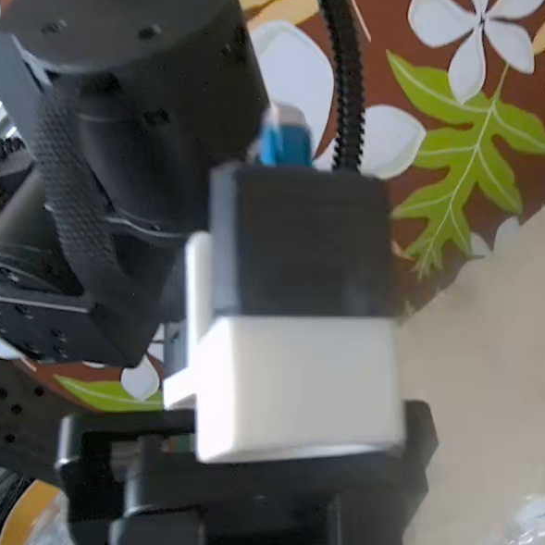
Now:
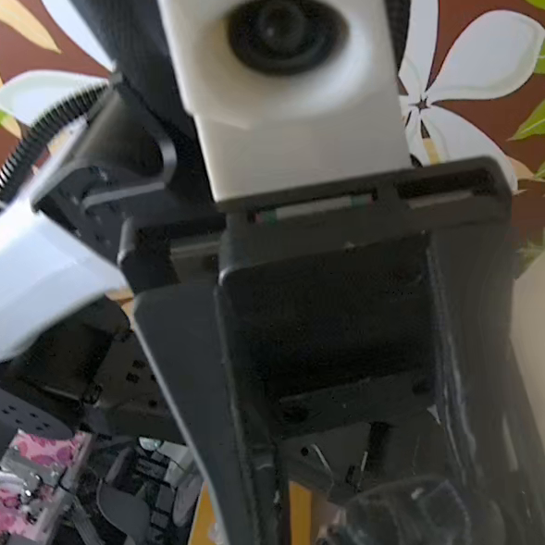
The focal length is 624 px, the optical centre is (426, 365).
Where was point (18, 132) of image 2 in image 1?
out of view
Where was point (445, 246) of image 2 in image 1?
moved
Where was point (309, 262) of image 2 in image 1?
moved
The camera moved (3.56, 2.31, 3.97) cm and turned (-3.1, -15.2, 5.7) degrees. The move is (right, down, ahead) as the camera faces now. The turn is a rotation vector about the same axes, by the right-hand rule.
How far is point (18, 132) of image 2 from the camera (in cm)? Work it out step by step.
Match in image 1: out of view, so can't triangulate
Estimated depth: about 60.1 cm
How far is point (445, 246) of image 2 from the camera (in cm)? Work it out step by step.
Match in image 1: it moved, so can't triangulate
Estimated depth: about 15.1 cm
